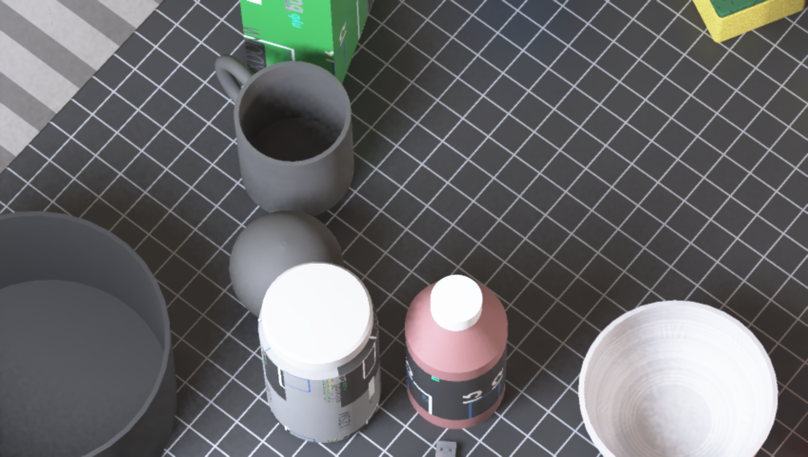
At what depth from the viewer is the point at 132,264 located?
2.114 meters

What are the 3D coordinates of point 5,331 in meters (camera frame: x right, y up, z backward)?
(-0.249, -0.065, -2.181)

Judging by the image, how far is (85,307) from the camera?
2187 mm

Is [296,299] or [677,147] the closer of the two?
[296,299]

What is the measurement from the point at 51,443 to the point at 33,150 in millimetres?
203

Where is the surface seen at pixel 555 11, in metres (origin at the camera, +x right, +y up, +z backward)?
(0.098, 0.141, -2.275)

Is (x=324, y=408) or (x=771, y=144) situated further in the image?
(x=771, y=144)

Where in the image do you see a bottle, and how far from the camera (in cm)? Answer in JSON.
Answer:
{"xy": [455, 352], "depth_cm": 206.4}

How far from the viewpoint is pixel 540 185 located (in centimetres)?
222.4

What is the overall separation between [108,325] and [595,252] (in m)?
0.309

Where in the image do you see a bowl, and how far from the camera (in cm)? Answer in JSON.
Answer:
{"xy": [677, 385], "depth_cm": 216.1}

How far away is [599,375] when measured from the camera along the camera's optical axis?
2.141 m

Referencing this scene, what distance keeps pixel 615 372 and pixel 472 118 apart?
0.668 feet

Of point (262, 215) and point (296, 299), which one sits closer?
point (296, 299)

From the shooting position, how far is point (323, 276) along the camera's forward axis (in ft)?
6.752

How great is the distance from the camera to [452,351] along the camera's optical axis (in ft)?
6.771

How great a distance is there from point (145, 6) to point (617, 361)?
95.8 centimetres

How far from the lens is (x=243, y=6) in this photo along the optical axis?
2174 millimetres

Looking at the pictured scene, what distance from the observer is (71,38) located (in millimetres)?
2986
